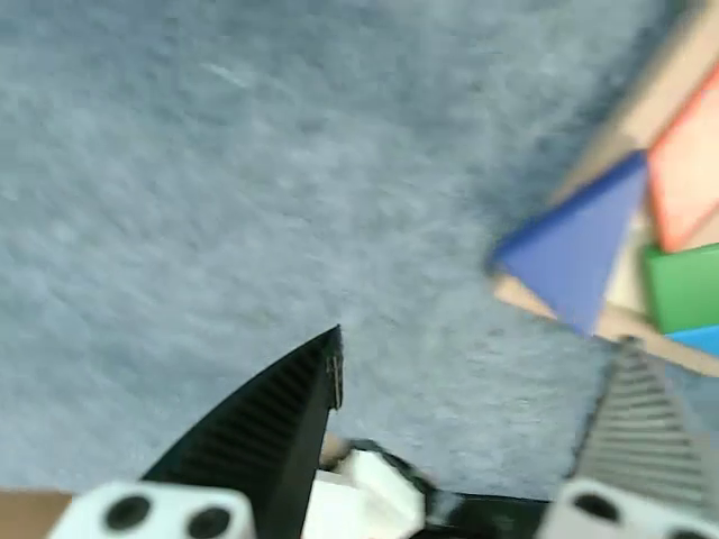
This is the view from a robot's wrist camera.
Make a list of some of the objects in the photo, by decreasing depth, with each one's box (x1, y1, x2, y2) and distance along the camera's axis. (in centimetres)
blue triangle block: [666, 326, 719, 356], 17.1 cm
green block: [644, 244, 719, 334], 15.8 cm
blue triangle block: [492, 152, 648, 335], 15.3 cm
orange block: [648, 63, 719, 253], 13.6 cm
wooden puzzle tray: [494, 0, 719, 376], 12.0 cm

